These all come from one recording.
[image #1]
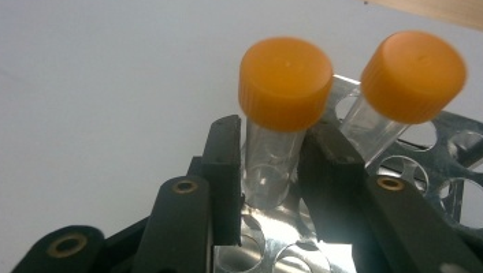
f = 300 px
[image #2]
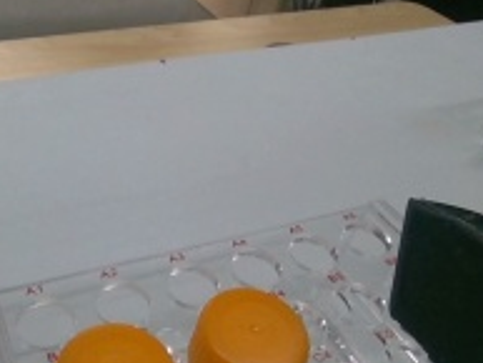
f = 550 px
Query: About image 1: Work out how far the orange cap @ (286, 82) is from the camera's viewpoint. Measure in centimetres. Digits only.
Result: 6.3
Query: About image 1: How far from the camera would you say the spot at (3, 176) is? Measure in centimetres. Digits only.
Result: 19.5
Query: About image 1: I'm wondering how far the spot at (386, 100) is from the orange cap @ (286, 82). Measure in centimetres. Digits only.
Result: 2.5
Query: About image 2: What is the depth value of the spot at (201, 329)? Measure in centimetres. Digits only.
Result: 9.9
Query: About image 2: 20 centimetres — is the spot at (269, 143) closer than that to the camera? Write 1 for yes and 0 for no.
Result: 0
